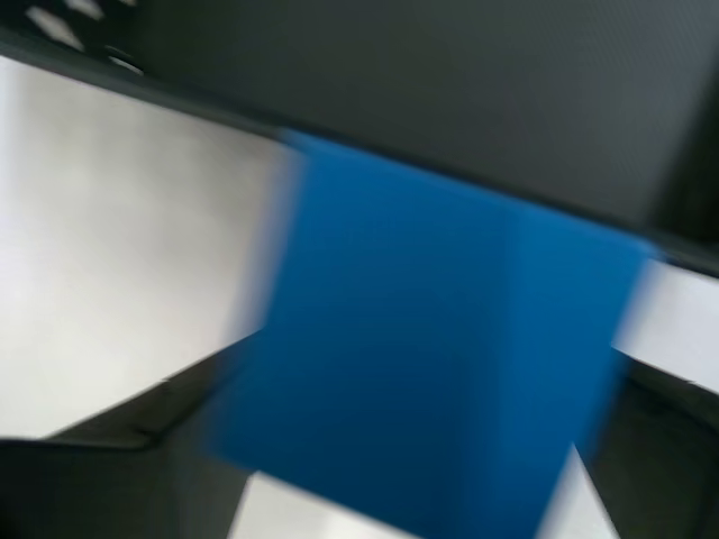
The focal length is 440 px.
Input: I need the depth offset of the surface at <187, 43> relative to the surface at <201, 419>, please. I need it in mm. Return JSON.
Output: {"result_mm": 77}
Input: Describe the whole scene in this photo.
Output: A blurry blue, block-like object fills the middle of the view, with dark gripper fingers on either side of it. A large black shape runs across the top, and the background is pale and mostly plain.
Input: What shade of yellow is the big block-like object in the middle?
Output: It isn't yellow at all; it's blue.
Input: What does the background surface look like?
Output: It is a plain, whitish surface with some soft grey shading.
Input: Tell me if the surface at <92, 431> is beyond 100 mm from the camera. Return JSON.
Output: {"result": false}
Input: Tell which is farther away: the surface at <429, 494> or the surface at <123, 190>. Return JSON.
Output: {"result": "surface at <123, 190>"}
Input: From this vantage point, how far off is the blue block at pixel <427, 358>, in mm? Return JSON.
Output: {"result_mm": 62}
